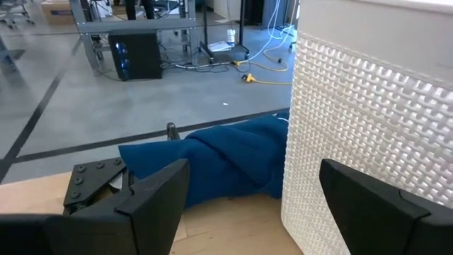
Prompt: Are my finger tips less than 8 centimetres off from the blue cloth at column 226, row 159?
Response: No.

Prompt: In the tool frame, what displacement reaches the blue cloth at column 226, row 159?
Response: Left 1.2 centimetres, then down 5.5 centimetres, then forward 11.8 centimetres.

